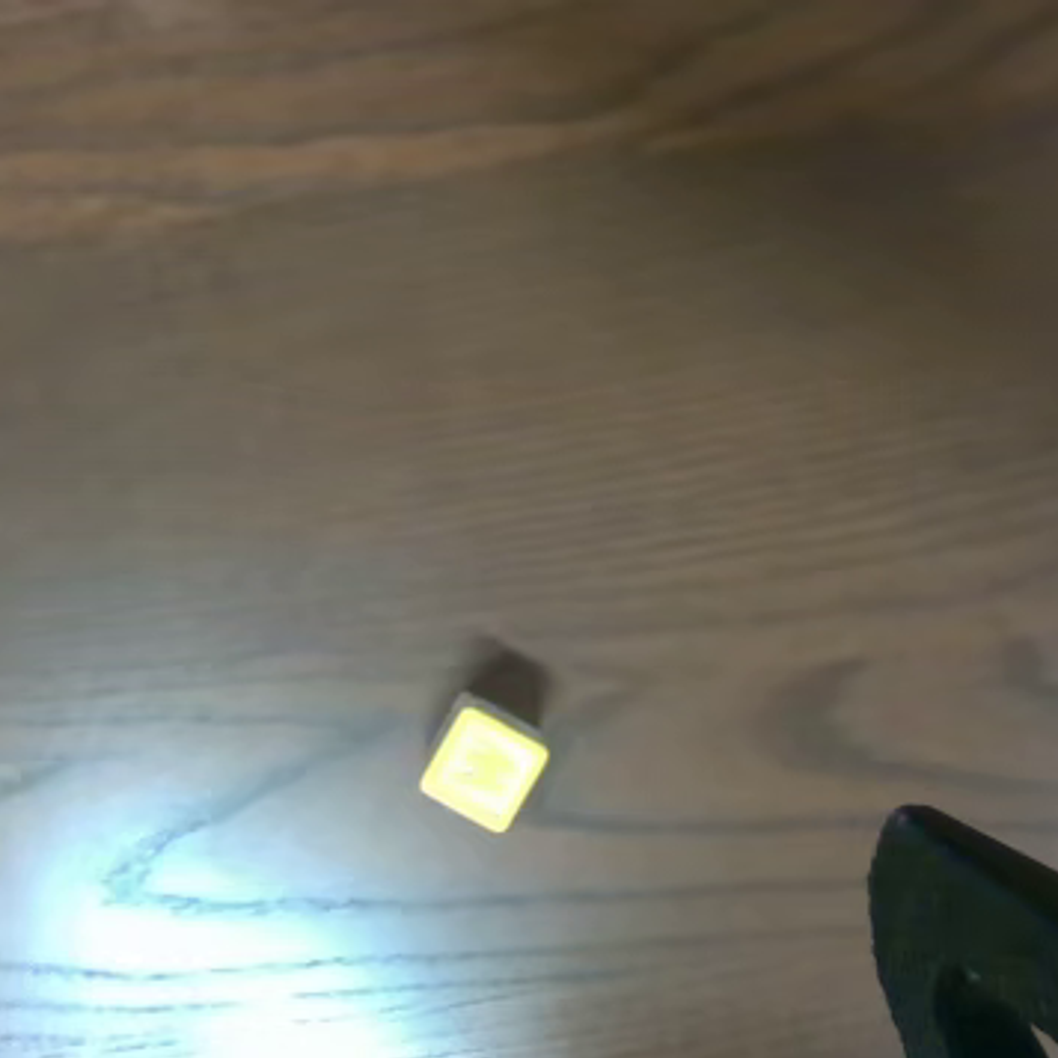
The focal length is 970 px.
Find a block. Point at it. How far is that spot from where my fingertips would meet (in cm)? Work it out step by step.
Where the fingertips would meet: pixel (390, 885), depth ~ 9.5 cm
Block: pixel (491, 753), depth ~ 29.8 cm
Ahead = object depth - fingertip depth = 29.8 - 9.5 = 20.3 cm
Right of the fingertips ~ 3.1 cm
Down from the fingertips ~ 3.4 cm
Straight-line distance = sqrt(ahead**2 + right**2 + down**2) = sqrt(20.3**2 + 3.1**2 + 3.4**2) = 20.8 cm
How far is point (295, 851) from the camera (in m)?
0.330
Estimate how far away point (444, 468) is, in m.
0.329
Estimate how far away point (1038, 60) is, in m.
0.321
